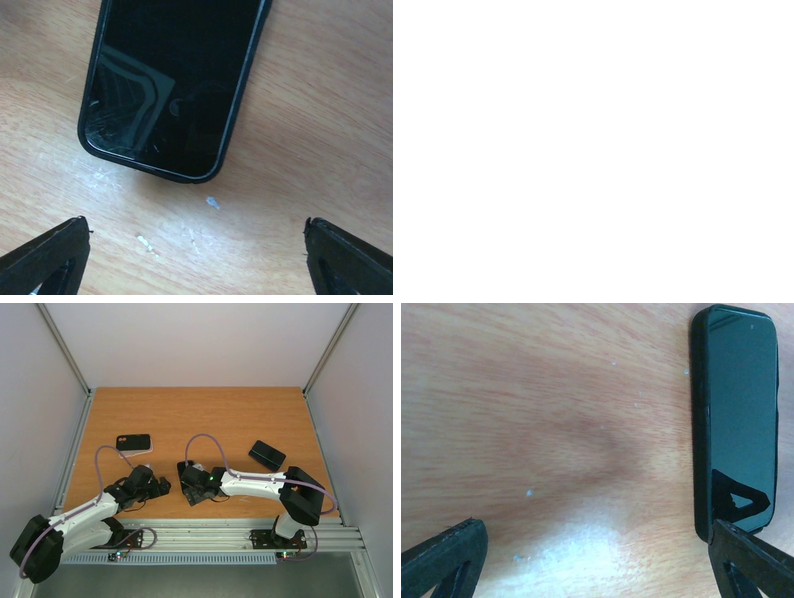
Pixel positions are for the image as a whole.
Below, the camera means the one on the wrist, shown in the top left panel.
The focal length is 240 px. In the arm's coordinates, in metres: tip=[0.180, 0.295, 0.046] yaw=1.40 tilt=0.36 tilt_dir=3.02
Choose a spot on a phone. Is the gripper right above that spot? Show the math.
Phone: at (171, 80)
Going straight down, the gripper lands at: (197, 199)
Gap right in the image ≈ -0.013 m
Gap up in the image ≈ 0.063 m
Image right, in the arm's axes = (cos(yaw), sin(yaw)) = (cos(1.40), sin(1.40)) = (0.170, 0.985)
Image up, in the arm's axes = (-sin(yaw), cos(yaw)) = (-0.985, 0.170)
Move = gap right * image right + gap up * image up = -0.013 * (0.170, 0.985) + 0.063 * (-0.985, 0.170) = (-0.064, -0.002) m
New position = tip + move = (0.180, 0.295) + (-0.064, -0.002) = (0.116, 0.293) m
Distance to move = sqrt((-0.064)^2 + (-0.002)^2) = 0.064 m
Lined up (within 0.02 m)? 0.064 >= 0.02, so no
